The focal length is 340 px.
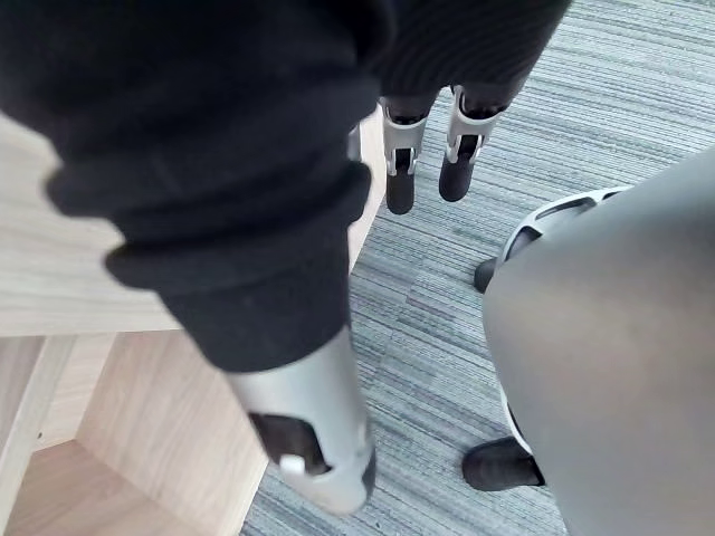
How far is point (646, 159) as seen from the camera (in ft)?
1.697

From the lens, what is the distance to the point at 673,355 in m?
0.111

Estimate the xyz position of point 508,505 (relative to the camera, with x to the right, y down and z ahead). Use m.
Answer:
(0.249, 0.345, 0.517)

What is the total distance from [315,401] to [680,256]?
0.130m

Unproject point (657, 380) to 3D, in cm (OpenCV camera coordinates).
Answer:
(10.7, 3.4, 11.5)

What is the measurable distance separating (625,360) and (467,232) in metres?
0.474

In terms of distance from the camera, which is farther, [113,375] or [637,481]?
[113,375]

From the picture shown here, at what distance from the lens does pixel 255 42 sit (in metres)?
0.037

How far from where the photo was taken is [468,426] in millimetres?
542

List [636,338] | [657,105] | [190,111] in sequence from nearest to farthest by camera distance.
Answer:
1. [190,111]
2. [636,338]
3. [657,105]

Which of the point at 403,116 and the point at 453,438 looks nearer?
the point at 403,116

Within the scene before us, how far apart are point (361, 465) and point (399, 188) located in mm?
144

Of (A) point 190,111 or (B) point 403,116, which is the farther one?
(B) point 403,116

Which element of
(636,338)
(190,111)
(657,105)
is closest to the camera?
(190,111)

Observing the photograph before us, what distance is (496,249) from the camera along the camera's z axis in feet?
1.832

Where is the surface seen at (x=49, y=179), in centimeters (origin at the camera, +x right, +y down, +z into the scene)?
(-3.9, -1.3, 4.4)

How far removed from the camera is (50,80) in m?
0.035

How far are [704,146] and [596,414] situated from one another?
0.628 m

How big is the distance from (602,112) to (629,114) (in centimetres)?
3.9

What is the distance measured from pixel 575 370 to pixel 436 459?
1.585 feet

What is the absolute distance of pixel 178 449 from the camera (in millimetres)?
570

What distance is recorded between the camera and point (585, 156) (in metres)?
0.539

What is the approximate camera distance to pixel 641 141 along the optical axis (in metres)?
0.521
